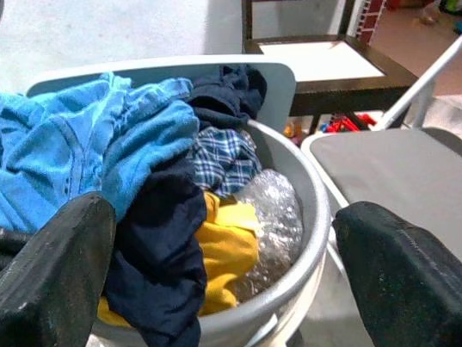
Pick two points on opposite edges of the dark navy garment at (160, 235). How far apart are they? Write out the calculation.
Actual size: about 13.6 cm
Edge pixels: (148, 345), (169, 162)
Size in pixels = sqrt((169 - 148)^2 + (345 - 162)^2) = 184 px
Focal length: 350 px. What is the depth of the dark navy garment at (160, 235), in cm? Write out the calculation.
Distance from the camera = focal length * actual size / size in pixels = 350 * 13.6 / 184 = 25.9 cm
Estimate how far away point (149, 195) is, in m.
0.262
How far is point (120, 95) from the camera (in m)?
0.302
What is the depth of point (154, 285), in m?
0.252
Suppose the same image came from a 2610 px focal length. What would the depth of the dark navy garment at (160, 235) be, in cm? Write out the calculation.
Distance from the camera = focal length * actual size / size in pixels = 2610 * 13.6 / 184 = 192.9 cm
